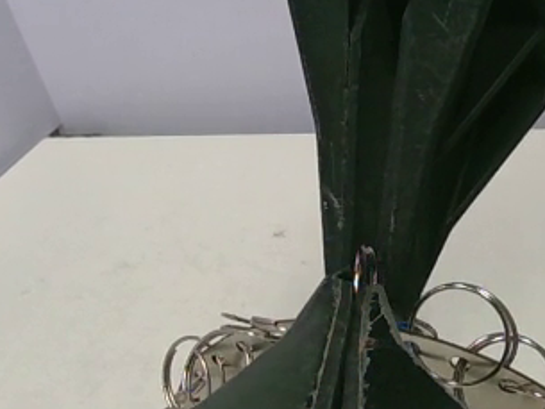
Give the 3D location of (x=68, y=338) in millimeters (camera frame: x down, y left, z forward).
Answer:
(109, 163, 597)

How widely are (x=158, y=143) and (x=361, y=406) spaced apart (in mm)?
788

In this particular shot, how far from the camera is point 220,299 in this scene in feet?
1.946

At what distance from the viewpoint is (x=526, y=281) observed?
52.5cm

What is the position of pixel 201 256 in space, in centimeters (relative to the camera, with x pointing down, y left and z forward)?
(4.7, 6.2, 65.0)

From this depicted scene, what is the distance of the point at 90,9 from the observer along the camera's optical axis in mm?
870

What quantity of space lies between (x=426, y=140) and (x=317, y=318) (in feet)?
0.157

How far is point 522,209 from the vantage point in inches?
23.48

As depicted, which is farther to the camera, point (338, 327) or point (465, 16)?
point (465, 16)

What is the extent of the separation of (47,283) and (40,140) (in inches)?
13.19

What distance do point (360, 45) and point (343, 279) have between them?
50 mm

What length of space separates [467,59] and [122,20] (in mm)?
776

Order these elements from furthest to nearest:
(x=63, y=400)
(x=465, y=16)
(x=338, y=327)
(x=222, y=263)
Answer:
(x=222, y=263) → (x=63, y=400) → (x=465, y=16) → (x=338, y=327)

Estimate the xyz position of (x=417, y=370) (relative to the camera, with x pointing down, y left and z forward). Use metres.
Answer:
(0.023, -0.020, 0.093)

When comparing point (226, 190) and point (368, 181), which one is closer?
point (368, 181)

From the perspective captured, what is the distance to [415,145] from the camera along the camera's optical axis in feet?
0.472

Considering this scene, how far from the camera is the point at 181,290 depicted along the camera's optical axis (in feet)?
2.016

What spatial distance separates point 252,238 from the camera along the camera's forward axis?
2.141ft

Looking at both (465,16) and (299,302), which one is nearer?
(465,16)

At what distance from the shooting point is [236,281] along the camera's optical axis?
60.8 cm

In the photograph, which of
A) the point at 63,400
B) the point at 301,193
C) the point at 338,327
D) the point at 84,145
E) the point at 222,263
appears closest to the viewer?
the point at 338,327

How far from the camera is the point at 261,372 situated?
95mm
